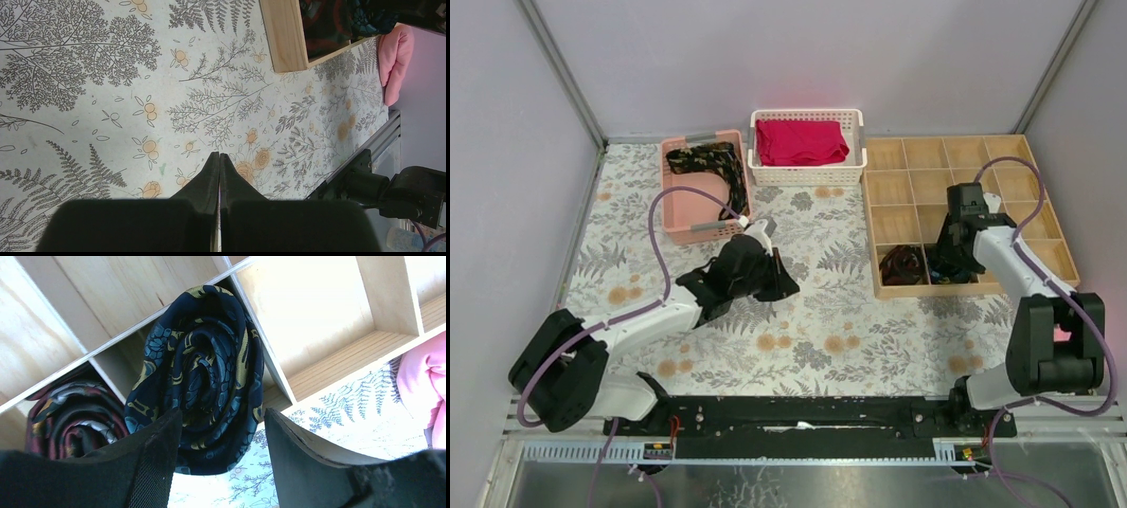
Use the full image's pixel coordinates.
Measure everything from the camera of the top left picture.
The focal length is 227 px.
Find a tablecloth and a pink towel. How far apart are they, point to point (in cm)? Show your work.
Tablecloth: pixel (219, 134), depth ≈ 26.2 cm
Pink towel: pixel (397, 57), depth ≈ 48.7 cm
Gap in the image plane ≈ 41.4 cm
Depth gap = 48.7 − 26.2 = 22.5 cm
Straight-line distance = √(gap in the image plane² + depth gap²) = √(41.4² + 22.5²) = 47.1 cm
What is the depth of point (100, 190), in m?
0.193
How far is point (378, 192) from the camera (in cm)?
39.4
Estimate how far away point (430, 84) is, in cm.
55.0
